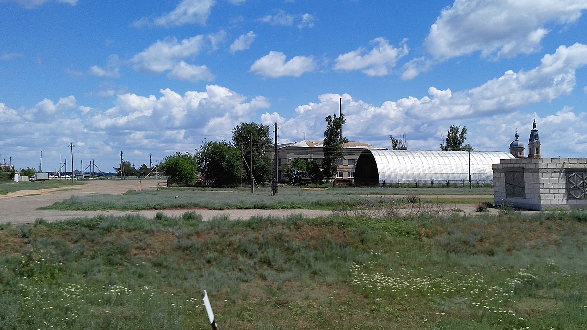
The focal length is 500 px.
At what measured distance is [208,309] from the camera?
18.5 ft

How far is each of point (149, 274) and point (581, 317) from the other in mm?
12024

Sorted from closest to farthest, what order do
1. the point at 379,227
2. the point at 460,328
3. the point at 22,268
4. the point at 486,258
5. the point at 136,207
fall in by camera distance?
the point at 460,328 < the point at 22,268 < the point at 486,258 < the point at 379,227 < the point at 136,207

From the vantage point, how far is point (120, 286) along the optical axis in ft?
47.2

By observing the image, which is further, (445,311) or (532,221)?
(532,221)

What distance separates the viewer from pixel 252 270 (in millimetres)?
16722

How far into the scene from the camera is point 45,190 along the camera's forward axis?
58.3 meters

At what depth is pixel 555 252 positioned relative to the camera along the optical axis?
60.3ft

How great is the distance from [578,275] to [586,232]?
7.51 metres

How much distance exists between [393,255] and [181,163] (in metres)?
61.4

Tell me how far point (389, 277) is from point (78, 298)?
8.89 metres

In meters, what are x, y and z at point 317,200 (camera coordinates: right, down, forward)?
(1.66, 2.50, 34.45)

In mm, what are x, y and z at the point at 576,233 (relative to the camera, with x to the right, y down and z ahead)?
(12512, 3051, 21280)

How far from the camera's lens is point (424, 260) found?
17.5 meters

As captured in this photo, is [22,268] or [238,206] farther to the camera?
[238,206]

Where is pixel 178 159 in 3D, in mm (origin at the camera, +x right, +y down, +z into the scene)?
(-17262, -796, 76995)

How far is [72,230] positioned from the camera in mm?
18574

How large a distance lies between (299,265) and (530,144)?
85.9 ft

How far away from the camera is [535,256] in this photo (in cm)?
1783

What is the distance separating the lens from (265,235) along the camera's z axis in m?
19.2

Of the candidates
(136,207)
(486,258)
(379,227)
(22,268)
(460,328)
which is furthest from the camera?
(136,207)

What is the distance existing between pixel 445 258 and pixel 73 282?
12.1 m

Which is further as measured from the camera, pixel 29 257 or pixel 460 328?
pixel 29 257
